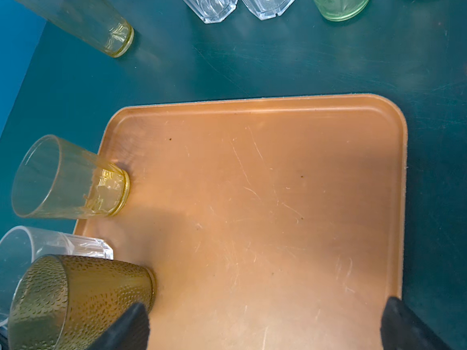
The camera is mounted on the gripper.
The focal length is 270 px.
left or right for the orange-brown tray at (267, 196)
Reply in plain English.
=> Compared with the jaws, the orange-brown tray is off to the right.
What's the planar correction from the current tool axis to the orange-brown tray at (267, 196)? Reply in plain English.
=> The alignment correction needed for the orange-brown tray at (267, 196) in the end effector's frame is 1.2cm right and 6.0cm down.
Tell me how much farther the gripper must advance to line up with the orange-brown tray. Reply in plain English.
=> Along the tool axis, the orange-brown tray sits beyond the tool tip by 15.8cm.
